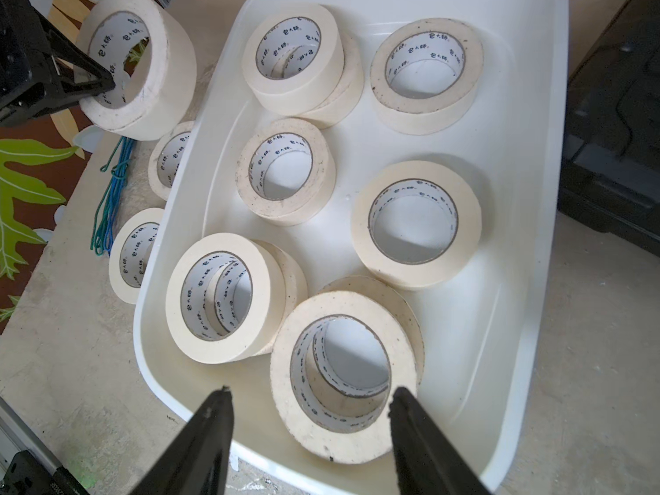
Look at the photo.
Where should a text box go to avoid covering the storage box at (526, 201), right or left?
left
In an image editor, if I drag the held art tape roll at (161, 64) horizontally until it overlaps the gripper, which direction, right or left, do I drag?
right
